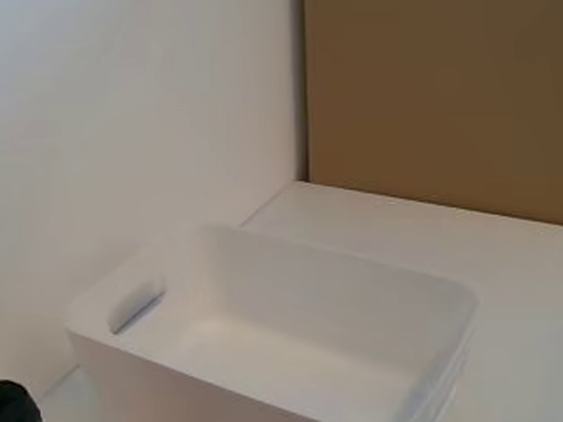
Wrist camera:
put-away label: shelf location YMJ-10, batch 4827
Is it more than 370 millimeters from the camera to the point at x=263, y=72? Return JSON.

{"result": true}

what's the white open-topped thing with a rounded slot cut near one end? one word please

bin

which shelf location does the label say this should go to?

it should go to shelf location YMJ-10.

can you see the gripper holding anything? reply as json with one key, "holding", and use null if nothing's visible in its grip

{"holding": null}

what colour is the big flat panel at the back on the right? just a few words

brown

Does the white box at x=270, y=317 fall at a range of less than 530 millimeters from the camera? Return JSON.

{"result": false}

